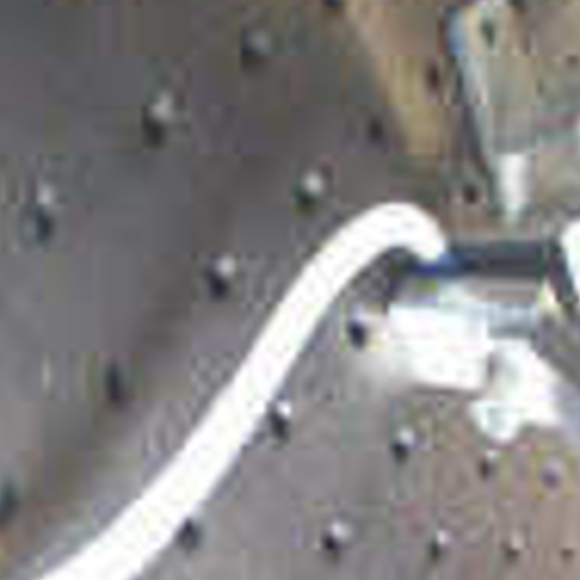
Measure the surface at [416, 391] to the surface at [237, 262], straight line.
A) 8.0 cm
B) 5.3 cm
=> B)
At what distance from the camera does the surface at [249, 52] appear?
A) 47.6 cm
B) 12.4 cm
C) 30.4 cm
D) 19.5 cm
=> B)
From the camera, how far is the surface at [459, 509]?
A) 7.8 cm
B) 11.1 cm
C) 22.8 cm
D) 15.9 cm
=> D)
